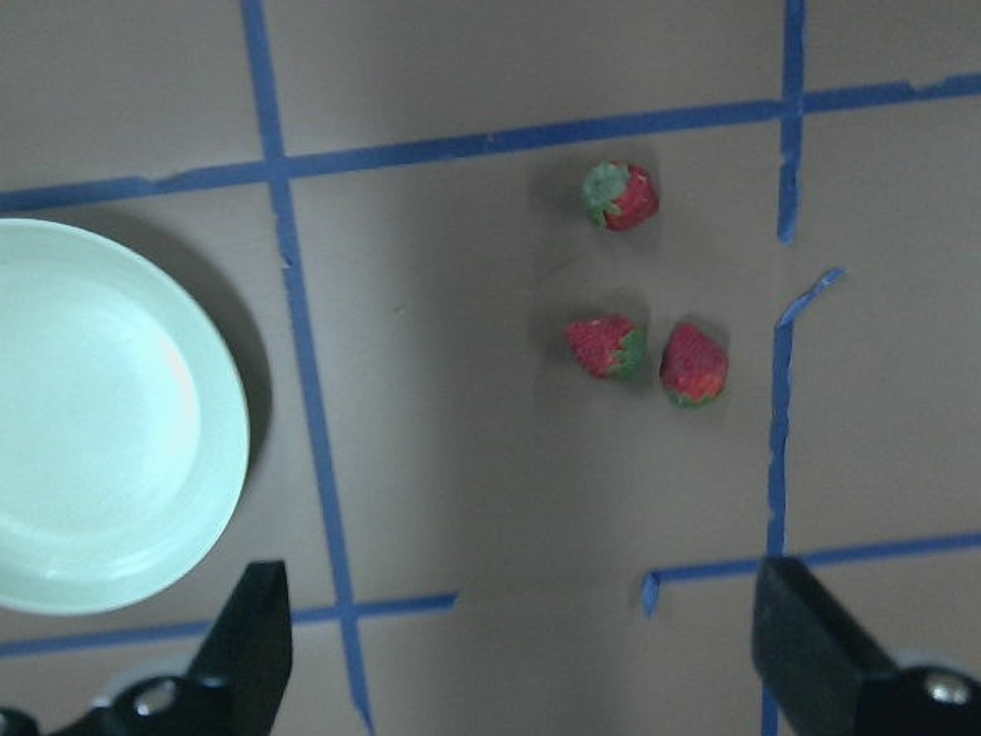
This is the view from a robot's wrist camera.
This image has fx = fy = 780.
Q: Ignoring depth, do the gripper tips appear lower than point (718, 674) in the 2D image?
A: No
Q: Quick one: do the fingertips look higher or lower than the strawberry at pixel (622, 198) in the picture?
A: Lower
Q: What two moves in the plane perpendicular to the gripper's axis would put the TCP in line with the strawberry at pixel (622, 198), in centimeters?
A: 5.2 centimeters to the right and 8.5 centimeters up
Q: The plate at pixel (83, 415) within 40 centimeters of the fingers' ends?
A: Yes
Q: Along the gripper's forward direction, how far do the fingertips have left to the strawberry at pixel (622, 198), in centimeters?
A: Approx. 20.0 centimeters
